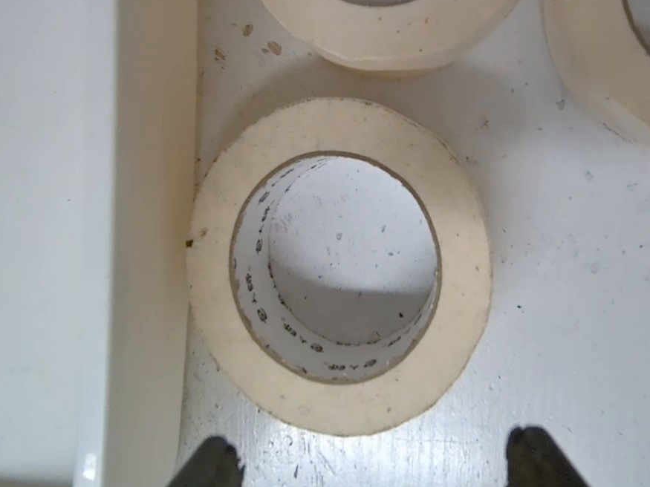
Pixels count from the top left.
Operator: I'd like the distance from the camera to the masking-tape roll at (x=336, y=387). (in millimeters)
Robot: 187 millimeters
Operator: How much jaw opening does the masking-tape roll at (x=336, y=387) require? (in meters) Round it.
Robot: 0.11 meters
